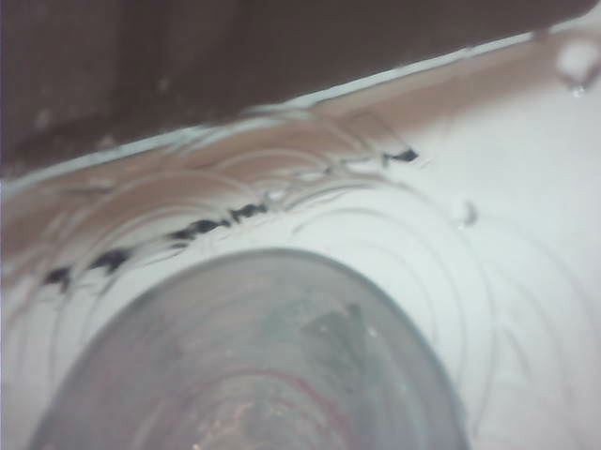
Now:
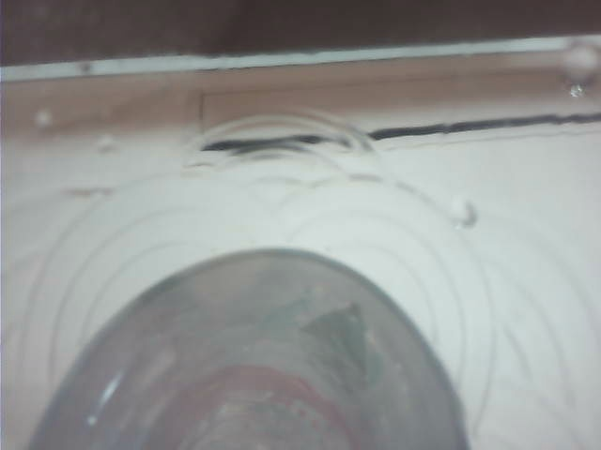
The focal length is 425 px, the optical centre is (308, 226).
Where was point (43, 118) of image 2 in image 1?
out of view
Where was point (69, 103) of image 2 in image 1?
out of view
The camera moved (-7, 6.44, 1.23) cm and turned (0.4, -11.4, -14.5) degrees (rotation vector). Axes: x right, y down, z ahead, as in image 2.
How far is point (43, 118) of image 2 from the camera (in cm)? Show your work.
Match in image 1: out of view, so can't triangulate
Estimated depth ≈ 39.4 cm
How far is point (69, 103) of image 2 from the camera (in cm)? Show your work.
Match in image 1: out of view, so can't triangulate
Estimated depth ≈ 41.3 cm
